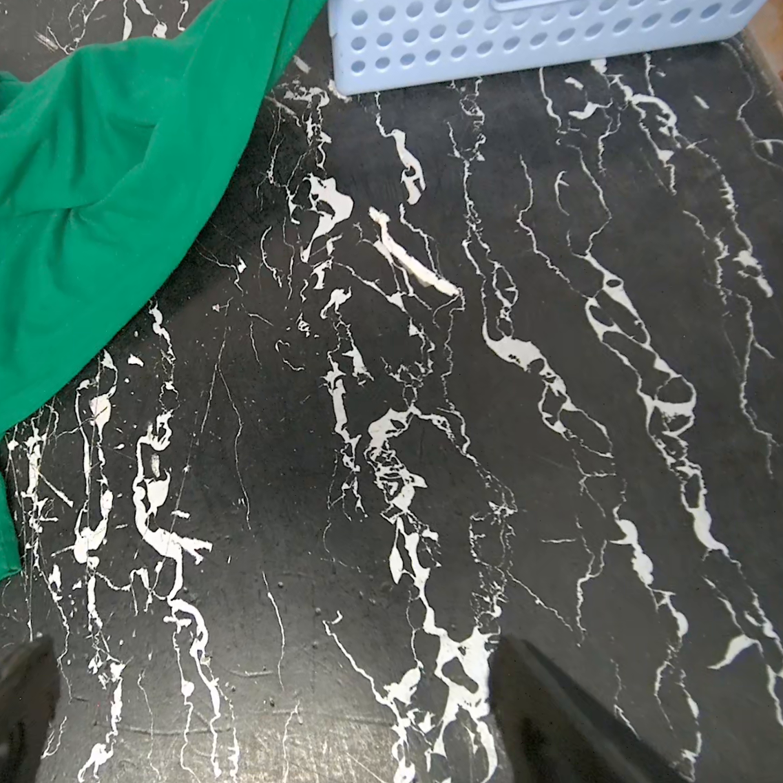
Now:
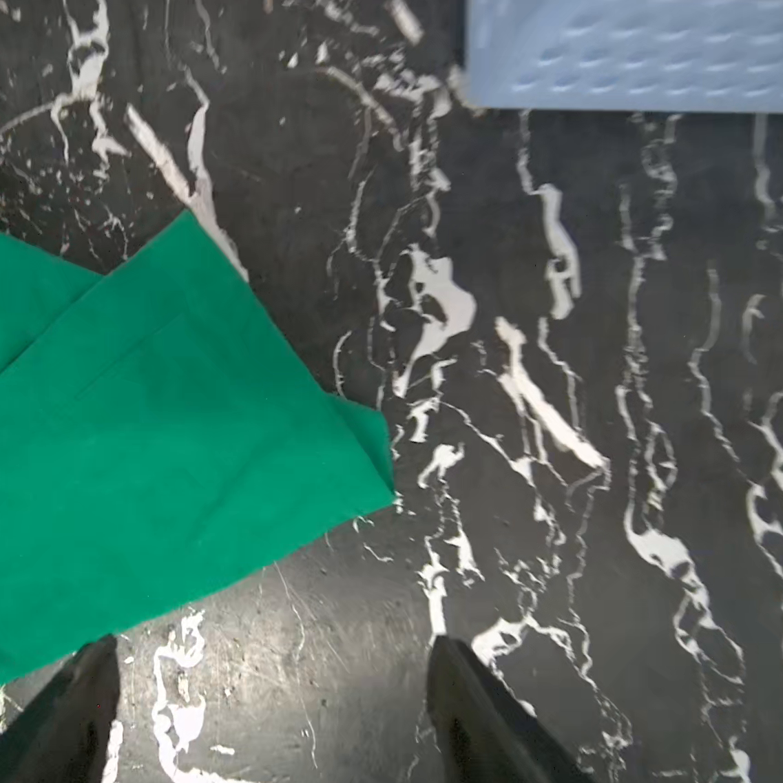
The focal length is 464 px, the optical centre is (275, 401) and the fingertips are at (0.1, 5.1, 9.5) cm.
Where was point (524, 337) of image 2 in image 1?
[388, 217]
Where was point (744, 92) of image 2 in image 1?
[502, 51]
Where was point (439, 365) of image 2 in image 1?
[330, 240]
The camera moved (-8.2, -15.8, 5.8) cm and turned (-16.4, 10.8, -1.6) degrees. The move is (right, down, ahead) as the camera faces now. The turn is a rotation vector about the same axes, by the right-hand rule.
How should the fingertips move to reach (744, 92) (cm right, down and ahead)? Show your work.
In image 1: (502, 51)
Lens distortion: small
Without the rotation = (502, 51) rotated by (16.4, -10.8, 1.6) degrees = (467, -165)
Shift in x = 467 - 744 = -277 px
Pixels from centre = 467 - 275 = 192 px
Depth = (focal length * move right - pixels from centre * move ahead) / shift = (464 * (-8.2) - 192 * 5.8) / (-277) = (-3804.8 - 1113.6) / (-277) = -4918.4 / (-277) = 17.8 cm
Right of the camera ~ 18.1 cm
Down from the camera ~ -11.1 cm
Offset = (right, down, depth) - fingertips = (18.1, -11.1, 17.8) - (0.1, 5.1, 9.5) = (18.0, -16.2, 8.3) cm
Between the fingers? no
